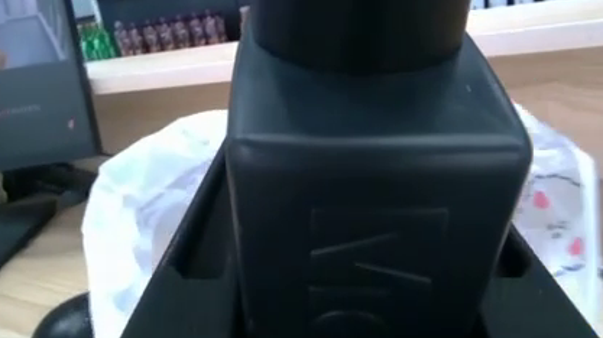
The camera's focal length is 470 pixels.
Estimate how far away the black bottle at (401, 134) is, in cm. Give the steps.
Real size ≈ 3.6 cm
Opposite edges: (227, 134), (525, 134)
Size in pixels = 525 - 227 = 298 px
Depth = focal length · real size / size in pixels = 470 · 3.6 / 298 = 5.7 cm
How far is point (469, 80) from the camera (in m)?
0.07
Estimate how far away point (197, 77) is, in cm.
43.5
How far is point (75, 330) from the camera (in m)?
0.35
